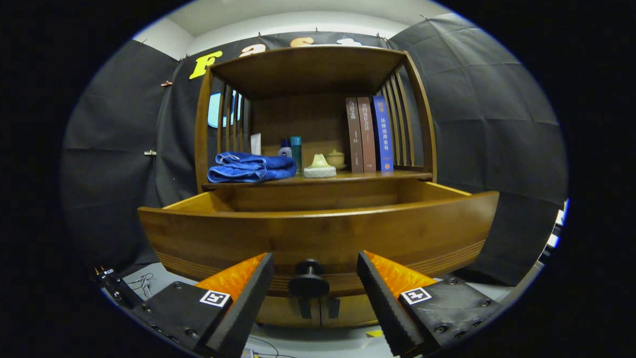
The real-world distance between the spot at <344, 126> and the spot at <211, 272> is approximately 67.4 centimeters.
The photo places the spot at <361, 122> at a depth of 50.8 centimeters.
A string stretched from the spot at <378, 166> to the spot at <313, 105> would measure 39.3 centimeters.
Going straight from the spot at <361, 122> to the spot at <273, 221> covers 46.4 centimeters.
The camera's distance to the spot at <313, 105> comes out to 66.5 centimeters.
